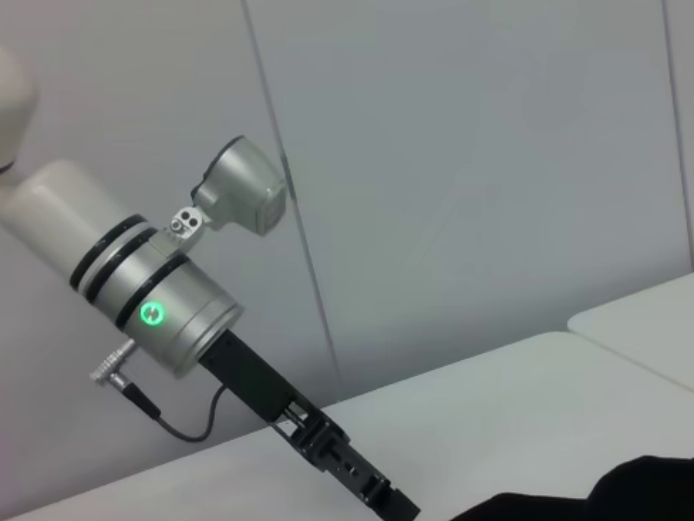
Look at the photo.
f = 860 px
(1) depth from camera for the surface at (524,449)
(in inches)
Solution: It's roughly 25 in from the lens.
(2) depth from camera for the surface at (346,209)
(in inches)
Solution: It's roughly 32 in from the lens.
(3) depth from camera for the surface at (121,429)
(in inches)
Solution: It's roughly 32 in from the lens.
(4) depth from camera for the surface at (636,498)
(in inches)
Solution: It's roughly 21 in from the lens.
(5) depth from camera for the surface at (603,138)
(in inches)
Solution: It's roughly 33 in from the lens.
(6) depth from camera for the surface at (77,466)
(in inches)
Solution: It's roughly 32 in from the lens.
